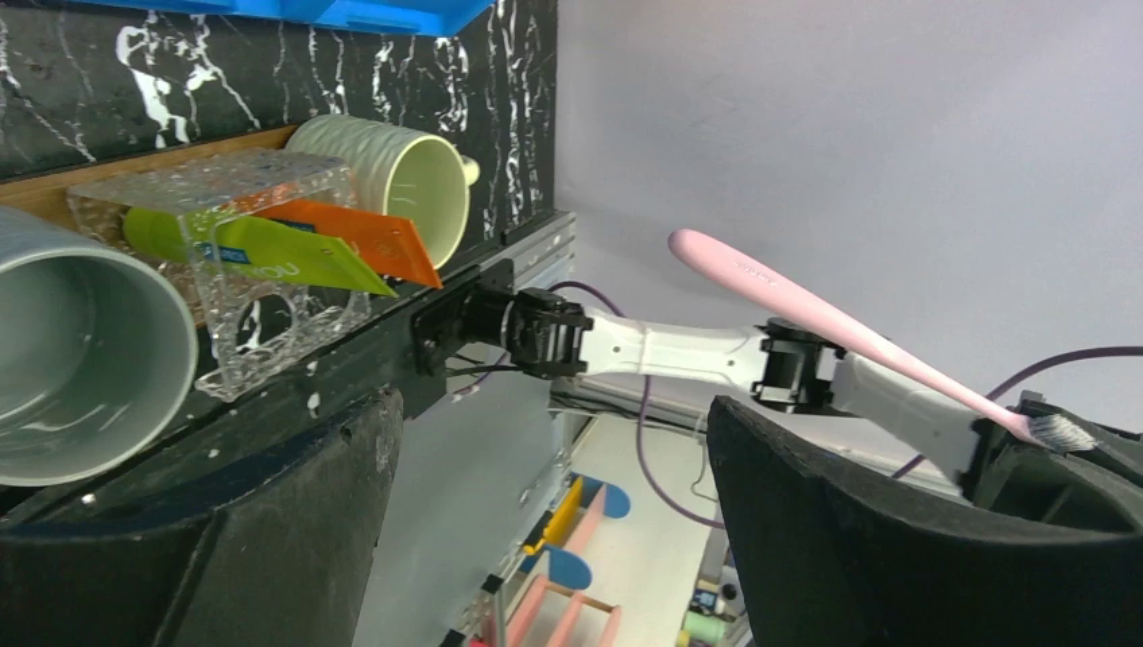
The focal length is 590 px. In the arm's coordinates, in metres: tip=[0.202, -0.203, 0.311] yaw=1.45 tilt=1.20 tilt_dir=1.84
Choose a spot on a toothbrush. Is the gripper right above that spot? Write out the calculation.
Toothbrush: pixel (1053, 432)
Where the gripper would land: left of the picture
Gap right in the picture: about 0.125 m
Gap up in the picture: about -0.055 m
Picture right, in the arm's axes = (cos(yaw), sin(yaw)) = (cos(1.45), sin(1.45)) = (0.121, 0.993)
Picture up, in the arm's axes = (-sin(yaw), cos(yaw)) = (-0.993, 0.121)
Move = gap right * picture right + gap up * picture up = 0.125 * (0.121, 0.993) + (-0.055) * (-0.993, 0.121) = (0.070, 0.117) m
New position = tip + move = (0.202, -0.203) + (0.070, 0.117) = (0.272, -0.086) m
Length of the move = sqrt(0.070^2 + 0.117^2) = 0.136 m
Lined up (within 0.02 m)? 0.136 >= 0.02, so no
